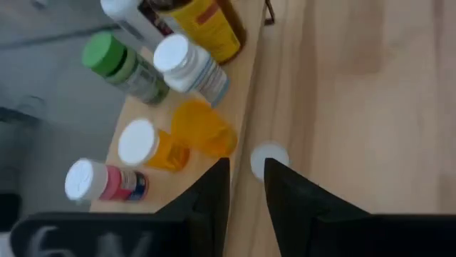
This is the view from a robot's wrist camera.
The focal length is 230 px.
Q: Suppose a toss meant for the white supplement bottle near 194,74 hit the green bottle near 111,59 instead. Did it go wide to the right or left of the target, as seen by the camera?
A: left
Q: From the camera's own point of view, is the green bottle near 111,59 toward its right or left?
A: left
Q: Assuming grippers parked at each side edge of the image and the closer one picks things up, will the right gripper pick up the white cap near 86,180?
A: no
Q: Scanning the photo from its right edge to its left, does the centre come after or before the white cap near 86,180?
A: before
